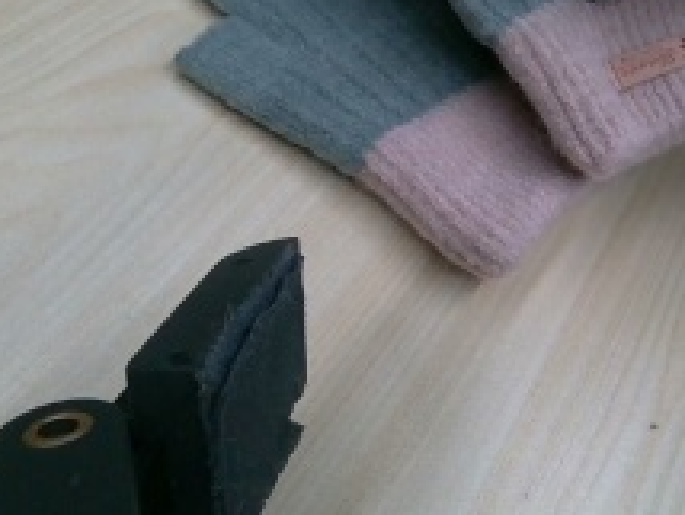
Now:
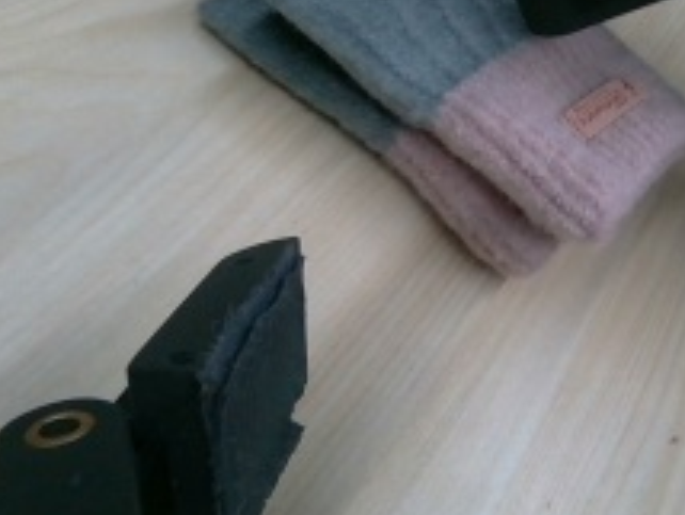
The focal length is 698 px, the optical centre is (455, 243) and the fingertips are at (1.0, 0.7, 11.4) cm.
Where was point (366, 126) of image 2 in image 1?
[338, 152]
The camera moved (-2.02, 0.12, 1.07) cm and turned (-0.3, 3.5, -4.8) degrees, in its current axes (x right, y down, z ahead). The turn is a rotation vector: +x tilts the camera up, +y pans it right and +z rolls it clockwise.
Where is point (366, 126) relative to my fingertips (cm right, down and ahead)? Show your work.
Same point in image 1: (338, 152)
Lens distortion: small
Corrected for the turn = (338, 152) rotated by (0.3, -3.5, 4.8) degrees = (302, 136)
Parallax in x = 302 - 366 = -64 px
Pixels from centre = 302 - 455 = -153 px
Depth = (focal length * move right - pixels from centre * move ahead) / parallax = (698 * (-2.02) - (-153) * 1.07) / (-64) = (-1409.96 - (-163.71)) / (-64) = -1246.25 / (-64) = 19.5 cm
Right of the camera = (x - centre x) * depth / focal length = (366 - 455) * 19.5 / 698 = -2.5 cm
Down from the camera = (y - centre y) * depth / focal length = (126 - 243) * 19.5 / 698 = -3.3 cm
Offset = (right, down, depth) - fingertips = (-2.5, -3.3, 19.5) - (1.0, 0.7, 11.4) = (-3.5, -4.0, 8.1) cm
Would closing now pinch that exact spot? no
